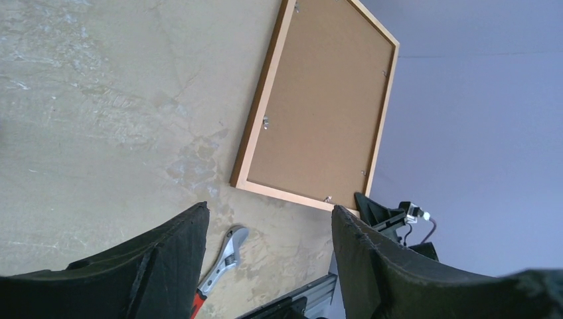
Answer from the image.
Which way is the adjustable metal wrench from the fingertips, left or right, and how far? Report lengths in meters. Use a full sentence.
To be in line with the adjustable metal wrench, the fingertips should slide 0.088 metres to the left.
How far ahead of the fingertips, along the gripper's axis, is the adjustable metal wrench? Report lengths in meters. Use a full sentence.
The forward distance from the fingertips along the tool axis to the adjustable metal wrench is 0.111 metres.
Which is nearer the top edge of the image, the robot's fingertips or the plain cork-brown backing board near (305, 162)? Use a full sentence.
The plain cork-brown backing board near (305, 162) is closer to the top edge than the robot's fingertips.
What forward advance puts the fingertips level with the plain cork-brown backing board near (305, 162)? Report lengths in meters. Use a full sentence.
Depth-wise, along the approach, the plain cork-brown backing board lies in front of the fingers by 0.307 metres.
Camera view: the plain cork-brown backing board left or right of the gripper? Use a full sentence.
The plain cork-brown backing board is positioned to the gripper's right.
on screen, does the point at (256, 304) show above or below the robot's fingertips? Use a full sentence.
The point at (256, 304) appears below the robot's fingertips in the image.
